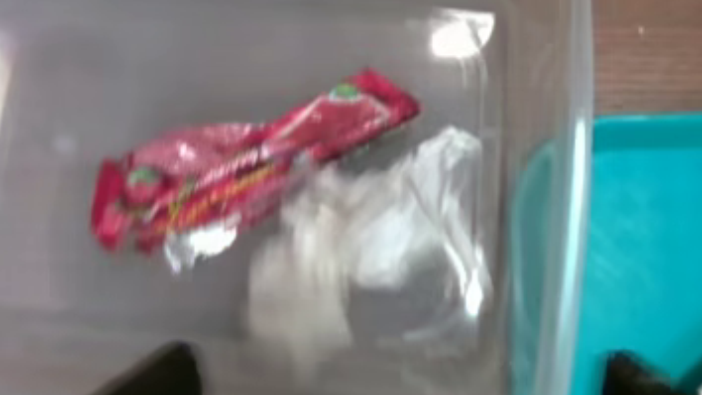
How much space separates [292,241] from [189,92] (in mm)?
98

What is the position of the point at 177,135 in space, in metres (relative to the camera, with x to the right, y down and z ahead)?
(-0.074, -0.027, 0.282)

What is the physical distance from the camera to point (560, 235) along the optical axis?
0.187 metres

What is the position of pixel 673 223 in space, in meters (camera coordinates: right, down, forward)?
(0.146, 0.012, 0.283)

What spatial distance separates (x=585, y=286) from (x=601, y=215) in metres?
0.033

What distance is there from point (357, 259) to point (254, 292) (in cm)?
4.7

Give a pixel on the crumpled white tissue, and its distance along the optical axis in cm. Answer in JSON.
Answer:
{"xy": [359, 245], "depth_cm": 26.4}

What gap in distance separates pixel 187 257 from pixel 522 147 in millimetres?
159

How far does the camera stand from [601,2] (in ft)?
0.980

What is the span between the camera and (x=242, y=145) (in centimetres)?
27.5

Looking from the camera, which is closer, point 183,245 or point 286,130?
point 286,130

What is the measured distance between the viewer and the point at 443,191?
274 mm

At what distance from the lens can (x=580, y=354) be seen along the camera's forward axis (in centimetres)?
28.2

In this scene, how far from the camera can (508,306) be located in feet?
0.908

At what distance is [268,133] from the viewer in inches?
10.83

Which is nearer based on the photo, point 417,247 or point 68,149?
point 417,247

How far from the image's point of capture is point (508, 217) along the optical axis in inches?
11.15

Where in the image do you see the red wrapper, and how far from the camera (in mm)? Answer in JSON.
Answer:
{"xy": [252, 157], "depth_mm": 272}

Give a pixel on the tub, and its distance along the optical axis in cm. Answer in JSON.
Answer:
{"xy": [562, 88], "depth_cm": 19.3}
